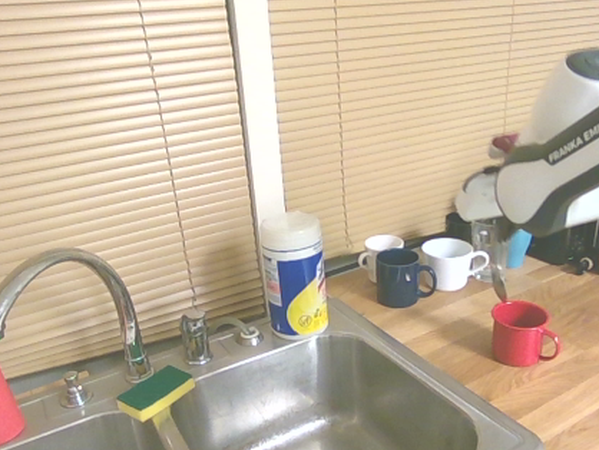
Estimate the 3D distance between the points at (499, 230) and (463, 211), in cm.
13.1
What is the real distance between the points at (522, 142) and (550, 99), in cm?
8.2
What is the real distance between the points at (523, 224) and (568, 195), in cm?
7.0
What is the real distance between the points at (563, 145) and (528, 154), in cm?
5.5
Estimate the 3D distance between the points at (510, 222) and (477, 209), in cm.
9.3
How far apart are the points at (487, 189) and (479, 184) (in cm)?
1.4
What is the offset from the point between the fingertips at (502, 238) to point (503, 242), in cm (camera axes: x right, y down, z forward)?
-0.2, 0.7, -1.2
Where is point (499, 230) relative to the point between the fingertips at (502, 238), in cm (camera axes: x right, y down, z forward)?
-1.2, -1.3, -2.1
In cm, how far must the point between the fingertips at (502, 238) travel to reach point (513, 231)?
3.9
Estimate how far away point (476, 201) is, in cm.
76.3
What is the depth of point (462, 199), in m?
0.786
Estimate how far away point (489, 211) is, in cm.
79.2
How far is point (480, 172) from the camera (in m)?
0.737
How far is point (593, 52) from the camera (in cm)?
62.1
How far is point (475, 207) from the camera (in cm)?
77.4
